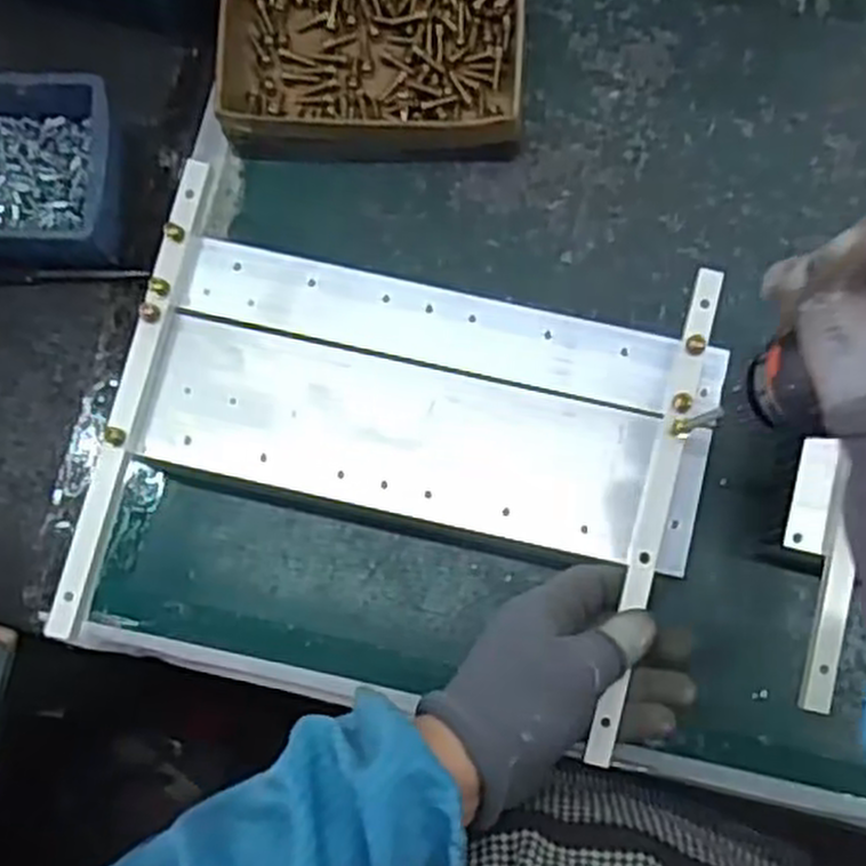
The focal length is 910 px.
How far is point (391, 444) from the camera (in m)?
0.45
